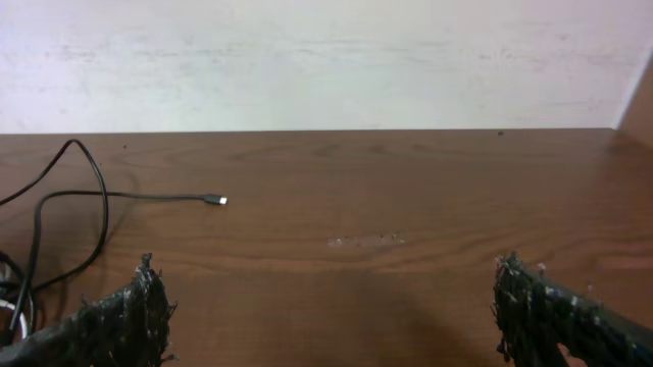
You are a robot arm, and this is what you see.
Question: how far is the spot at (x=305, y=135) from the spot at (x=211, y=96) in real life
Answer: 17.6 cm

Question: Quick one: depth of the spot at (x=305, y=135)?
Answer: 59.5 cm

Question: Length of the straight line joining the spot at (x=213, y=292) and the spot at (x=395, y=185)?
Answer: 26.7 cm

Question: Estimate how far the spot at (x=79, y=298) lies from the spot at (x=546, y=97) in the physical scene.
Answer: 72.9 cm

Question: Distance of the spot at (x=79, y=298) from the lens?
Answer: 29.6 cm

Question: What's the range from the camera to the spot at (x=395, y=185)?
Answer: 45.2 cm

